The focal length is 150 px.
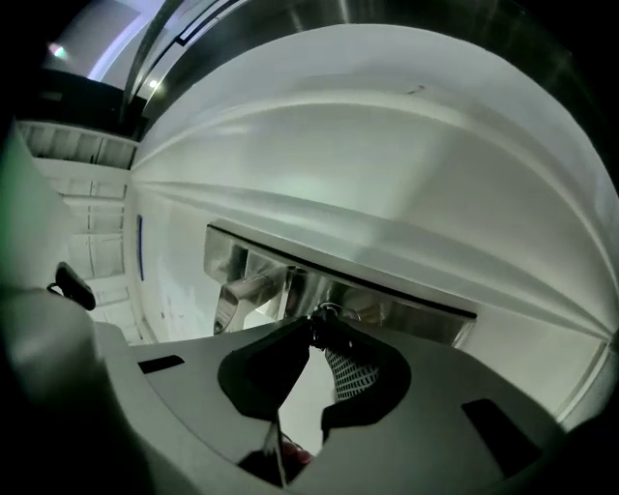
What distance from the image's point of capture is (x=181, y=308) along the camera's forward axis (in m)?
0.255

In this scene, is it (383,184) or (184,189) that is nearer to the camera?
(383,184)

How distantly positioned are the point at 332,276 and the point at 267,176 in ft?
0.306

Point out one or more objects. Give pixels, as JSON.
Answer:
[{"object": "key", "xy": [327, 313]}]

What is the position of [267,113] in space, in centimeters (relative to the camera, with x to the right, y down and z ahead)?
(-3.3, -9.9, 8.5)

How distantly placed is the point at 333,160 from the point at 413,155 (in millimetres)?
47

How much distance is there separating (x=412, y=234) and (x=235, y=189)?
0.141 metres

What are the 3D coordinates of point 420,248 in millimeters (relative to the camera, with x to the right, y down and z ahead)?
(66, 2, 77)

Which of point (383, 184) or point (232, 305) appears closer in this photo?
point (383, 184)

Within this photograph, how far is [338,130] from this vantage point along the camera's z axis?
0.242 ft

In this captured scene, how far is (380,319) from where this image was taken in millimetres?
118

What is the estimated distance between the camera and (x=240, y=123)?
0.311 ft

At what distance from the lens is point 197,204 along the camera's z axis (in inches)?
5.92

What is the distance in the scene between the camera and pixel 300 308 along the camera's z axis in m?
0.131

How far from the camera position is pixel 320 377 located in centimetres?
14.1

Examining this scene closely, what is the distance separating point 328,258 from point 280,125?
4.24 inches

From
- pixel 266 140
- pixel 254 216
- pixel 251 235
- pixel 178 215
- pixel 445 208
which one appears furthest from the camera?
pixel 178 215

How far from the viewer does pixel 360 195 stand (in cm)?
8.1
